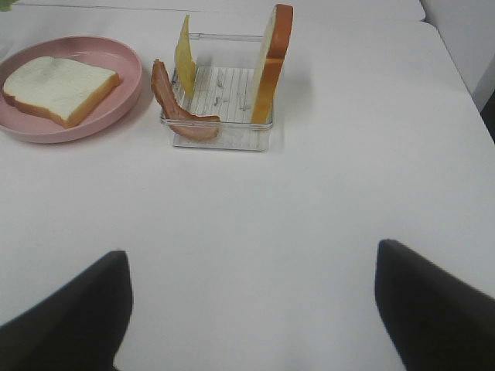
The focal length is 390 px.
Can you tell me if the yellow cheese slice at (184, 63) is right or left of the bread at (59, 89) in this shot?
right
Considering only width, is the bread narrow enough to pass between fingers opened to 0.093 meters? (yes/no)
no
